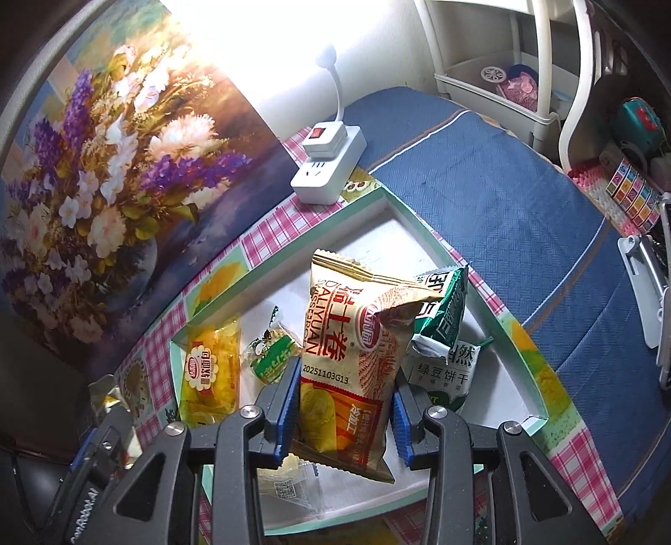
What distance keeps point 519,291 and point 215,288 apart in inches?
12.78

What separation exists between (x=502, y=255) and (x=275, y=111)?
0.370 metres

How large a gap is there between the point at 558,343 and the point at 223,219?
37.1 cm

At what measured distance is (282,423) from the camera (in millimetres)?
74

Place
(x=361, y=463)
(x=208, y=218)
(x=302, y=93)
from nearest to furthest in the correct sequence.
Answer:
(x=361, y=463)
(x=208, y=218)
(x=302, y=93)

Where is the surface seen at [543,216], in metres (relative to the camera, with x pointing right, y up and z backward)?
(0.192, 0.074, -0.177)

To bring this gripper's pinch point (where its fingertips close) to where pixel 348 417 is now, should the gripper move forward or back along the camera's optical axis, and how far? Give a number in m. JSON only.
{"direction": "back", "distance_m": 0.037}

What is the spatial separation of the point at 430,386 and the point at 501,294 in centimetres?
9.5

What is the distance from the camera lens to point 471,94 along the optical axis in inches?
10.91

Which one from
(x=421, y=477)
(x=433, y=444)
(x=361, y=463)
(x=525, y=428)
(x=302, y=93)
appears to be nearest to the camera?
(x=433, y=444)

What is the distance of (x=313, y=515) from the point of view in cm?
16.1

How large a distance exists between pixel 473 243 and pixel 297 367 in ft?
0.585

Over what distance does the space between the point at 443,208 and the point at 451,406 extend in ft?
0.567

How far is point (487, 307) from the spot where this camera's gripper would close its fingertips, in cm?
10.4

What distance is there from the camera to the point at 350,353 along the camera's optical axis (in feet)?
0.314

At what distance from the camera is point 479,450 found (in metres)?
0.062

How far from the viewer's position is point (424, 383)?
0.497 feet

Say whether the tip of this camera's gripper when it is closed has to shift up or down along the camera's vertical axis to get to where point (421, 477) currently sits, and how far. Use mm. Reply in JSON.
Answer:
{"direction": "down", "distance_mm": 98}

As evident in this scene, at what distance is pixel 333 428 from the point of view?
94 millimetres

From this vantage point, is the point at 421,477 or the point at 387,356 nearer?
the point at 387,356

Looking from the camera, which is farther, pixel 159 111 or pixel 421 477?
pixel 159 111

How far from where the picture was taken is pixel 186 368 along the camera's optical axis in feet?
0.665

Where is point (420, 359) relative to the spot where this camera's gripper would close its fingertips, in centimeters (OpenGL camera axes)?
(5.1, -0.6, -2.9)

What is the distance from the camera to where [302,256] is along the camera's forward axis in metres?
0.243

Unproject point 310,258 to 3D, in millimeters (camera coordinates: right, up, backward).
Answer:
(-27, 35, -247)

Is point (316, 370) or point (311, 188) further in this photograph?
point (311, 188)

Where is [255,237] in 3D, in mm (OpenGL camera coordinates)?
(-103, 71, -299)
